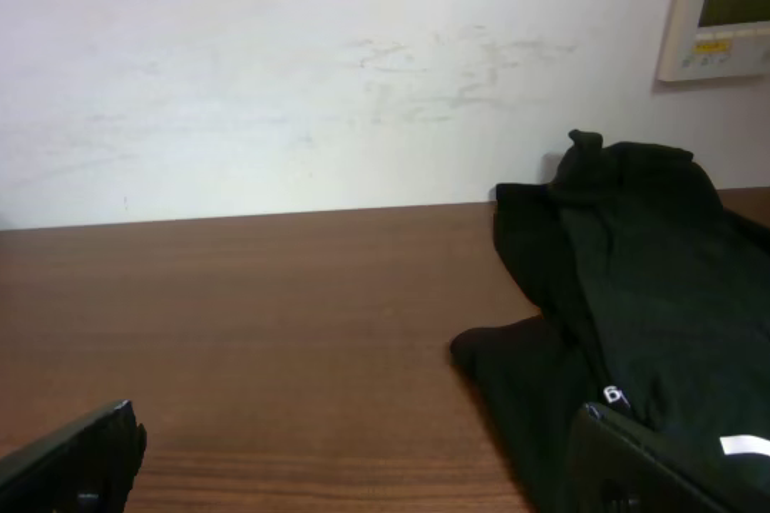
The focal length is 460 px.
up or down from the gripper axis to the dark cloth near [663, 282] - down
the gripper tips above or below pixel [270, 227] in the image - below
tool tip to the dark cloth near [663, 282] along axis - 27.0 cm
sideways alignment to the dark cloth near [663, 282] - right by 25.7 cm
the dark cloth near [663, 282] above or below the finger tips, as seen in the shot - above
